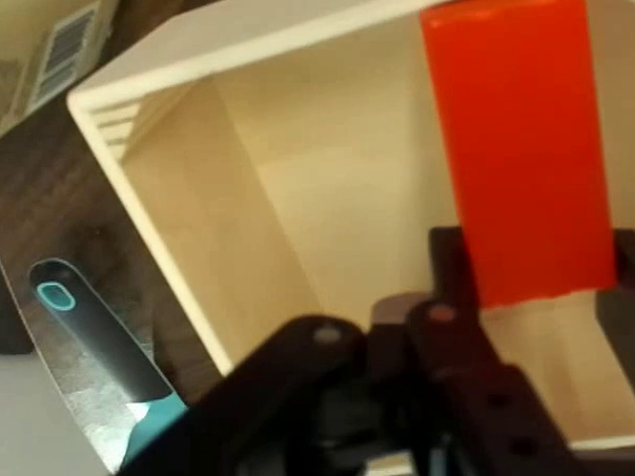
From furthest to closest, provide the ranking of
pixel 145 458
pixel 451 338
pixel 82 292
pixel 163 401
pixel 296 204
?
pixel 163 401
pixel 82 292
pixel 296 204
pixel 451 338
pixel 145 458

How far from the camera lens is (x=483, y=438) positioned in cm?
9.0

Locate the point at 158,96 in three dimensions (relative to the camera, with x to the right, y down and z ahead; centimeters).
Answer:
(-3.8, -3.4, 18.9)

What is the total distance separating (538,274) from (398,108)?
0.088 metres

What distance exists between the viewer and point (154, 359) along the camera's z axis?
304 millimetres

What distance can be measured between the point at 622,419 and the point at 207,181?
12.9cm

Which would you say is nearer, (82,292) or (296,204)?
(296,204)

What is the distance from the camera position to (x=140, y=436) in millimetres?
318

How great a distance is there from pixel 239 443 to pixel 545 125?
0.268ft

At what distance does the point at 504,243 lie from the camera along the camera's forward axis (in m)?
0.149

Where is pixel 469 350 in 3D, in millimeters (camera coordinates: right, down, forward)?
(23, 17, 114)

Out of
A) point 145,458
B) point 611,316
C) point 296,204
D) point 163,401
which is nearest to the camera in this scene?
point 145,458

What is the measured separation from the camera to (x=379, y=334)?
5.14 inches

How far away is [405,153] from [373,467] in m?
0.091

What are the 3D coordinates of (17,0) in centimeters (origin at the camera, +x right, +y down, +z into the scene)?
(-6.5, -5.2, 17.2)

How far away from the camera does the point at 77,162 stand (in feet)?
0.859

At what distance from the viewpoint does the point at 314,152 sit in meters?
0.237

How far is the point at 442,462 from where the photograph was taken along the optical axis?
0.104 m

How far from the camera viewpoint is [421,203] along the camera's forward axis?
239 mm

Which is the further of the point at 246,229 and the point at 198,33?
the point at 246,229

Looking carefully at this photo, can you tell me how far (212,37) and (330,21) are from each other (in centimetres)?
3.6

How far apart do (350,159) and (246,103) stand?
0.116 feet

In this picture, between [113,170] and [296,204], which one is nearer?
[113,170]
